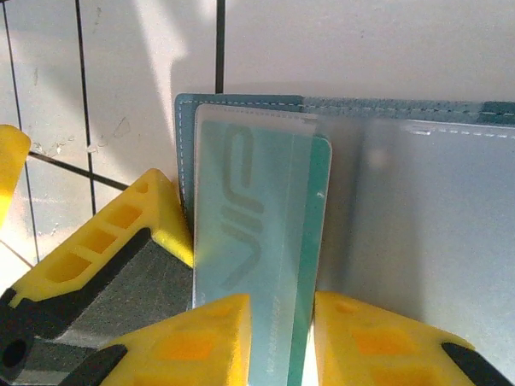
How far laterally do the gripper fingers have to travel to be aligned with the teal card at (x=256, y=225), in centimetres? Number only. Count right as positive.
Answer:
-0.7
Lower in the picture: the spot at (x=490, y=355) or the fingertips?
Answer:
the spot at (x=490, y=355)
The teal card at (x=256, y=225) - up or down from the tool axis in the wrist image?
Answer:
up
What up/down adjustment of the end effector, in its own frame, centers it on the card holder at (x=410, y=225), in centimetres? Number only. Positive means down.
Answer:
-2.6
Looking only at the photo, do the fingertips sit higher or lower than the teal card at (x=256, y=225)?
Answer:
lower
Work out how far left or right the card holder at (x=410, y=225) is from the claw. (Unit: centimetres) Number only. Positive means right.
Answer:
3.2
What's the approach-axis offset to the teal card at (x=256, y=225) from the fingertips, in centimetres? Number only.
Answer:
1.5
